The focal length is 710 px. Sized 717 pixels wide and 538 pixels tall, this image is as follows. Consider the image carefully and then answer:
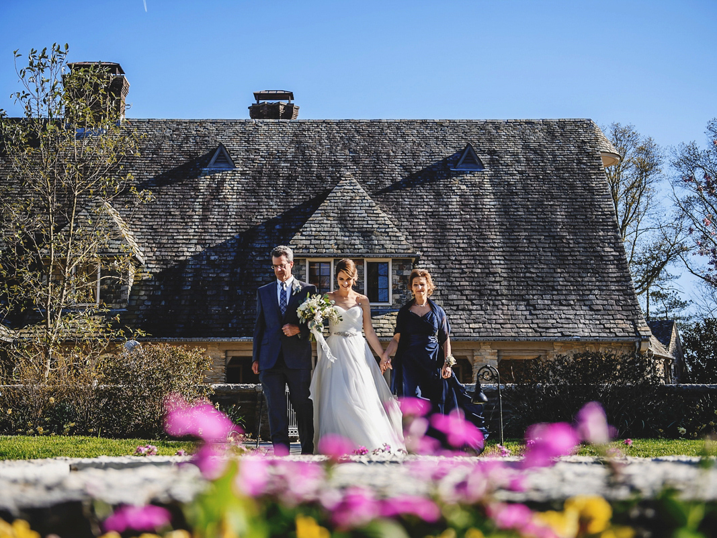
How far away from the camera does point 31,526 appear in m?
2.15

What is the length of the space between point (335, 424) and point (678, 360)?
30.3 m

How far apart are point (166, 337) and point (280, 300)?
32.7 ft

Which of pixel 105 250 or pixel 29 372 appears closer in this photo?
pixel 29 372

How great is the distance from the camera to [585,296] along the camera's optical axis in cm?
1791

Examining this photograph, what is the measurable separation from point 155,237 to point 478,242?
859 cm

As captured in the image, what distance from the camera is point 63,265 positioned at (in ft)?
54.7

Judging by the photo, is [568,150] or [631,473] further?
[568,150]

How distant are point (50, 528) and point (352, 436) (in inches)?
207

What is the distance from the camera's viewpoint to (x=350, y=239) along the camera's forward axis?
17530 mm

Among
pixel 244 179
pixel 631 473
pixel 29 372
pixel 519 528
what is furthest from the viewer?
pixel 244 179

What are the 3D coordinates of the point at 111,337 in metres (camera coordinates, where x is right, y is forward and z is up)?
(-5.58, 15.94, -1.54)

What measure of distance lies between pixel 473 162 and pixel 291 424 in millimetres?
10384

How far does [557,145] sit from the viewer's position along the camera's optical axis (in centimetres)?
2181

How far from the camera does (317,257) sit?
17361 mm

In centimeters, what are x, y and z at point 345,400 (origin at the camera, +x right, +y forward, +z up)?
(-14, 739, -137)

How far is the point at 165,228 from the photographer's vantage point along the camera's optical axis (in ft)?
62.4

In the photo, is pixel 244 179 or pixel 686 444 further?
pixel 244 179

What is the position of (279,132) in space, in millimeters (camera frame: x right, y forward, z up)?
(-2444, 22056, 4230)

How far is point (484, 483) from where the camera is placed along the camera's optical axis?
2.28m

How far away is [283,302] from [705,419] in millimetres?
8110

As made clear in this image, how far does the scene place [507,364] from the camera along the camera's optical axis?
17.6 meters

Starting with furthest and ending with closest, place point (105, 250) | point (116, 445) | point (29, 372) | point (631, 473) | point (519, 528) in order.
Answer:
point (105, 250)
point (29, 372)
point (116, 445)
point (631, 473)
point (519, 528)
